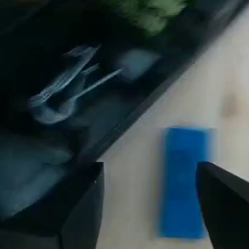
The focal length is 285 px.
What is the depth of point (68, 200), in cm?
7.3
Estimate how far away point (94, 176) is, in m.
0.09
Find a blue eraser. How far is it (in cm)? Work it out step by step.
Position in the image: (184, 181)
Endpoints: (181, 237), (188, 128)
Apparent span = sqrt((188 - 181)^2 + (237 - 128)^2) = 109 px
True span: about 4.9 cm
Distance = focal length * true span / apparent span = 285 * 4.9 / 109 = 12.8 cm
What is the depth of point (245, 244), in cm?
7.1
